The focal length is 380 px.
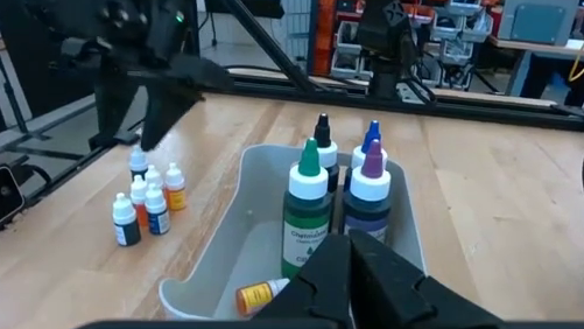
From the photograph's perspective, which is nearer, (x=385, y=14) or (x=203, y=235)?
(x=203, y=235)

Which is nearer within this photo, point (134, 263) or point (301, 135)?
point (134, 263)

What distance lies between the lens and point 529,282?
312 mm

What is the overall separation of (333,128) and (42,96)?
2.672 metres

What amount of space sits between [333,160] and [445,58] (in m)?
2.130

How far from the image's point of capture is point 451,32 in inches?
80.19

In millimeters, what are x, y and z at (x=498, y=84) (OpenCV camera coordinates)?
(1442, -557, 2565)

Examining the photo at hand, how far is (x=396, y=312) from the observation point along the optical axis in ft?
0.201

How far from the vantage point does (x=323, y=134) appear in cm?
28.9

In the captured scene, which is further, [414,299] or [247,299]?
[247,299]

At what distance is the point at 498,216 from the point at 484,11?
200.3cm

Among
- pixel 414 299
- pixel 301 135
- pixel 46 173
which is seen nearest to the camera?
pixel 414 299

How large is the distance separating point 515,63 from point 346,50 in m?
1.072

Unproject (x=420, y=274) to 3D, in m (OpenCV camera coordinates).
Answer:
(0.026, 0.022, 0.073)

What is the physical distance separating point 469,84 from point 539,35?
444 millimetres

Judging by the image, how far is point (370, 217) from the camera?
264mm

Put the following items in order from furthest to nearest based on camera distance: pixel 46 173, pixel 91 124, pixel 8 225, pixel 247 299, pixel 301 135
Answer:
1. pixel 91 124
2. pixel 301 135
3. pixel 46 173
4. pixel 8 225
5. pixel 247 299

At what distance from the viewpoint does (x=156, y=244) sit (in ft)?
1.114

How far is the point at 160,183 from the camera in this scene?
0.365 meters

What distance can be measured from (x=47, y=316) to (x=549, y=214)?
1.597ft

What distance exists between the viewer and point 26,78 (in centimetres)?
245.8

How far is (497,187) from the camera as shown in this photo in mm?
454

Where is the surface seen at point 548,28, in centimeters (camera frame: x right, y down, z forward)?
(137.0, -72.5, 195.0)
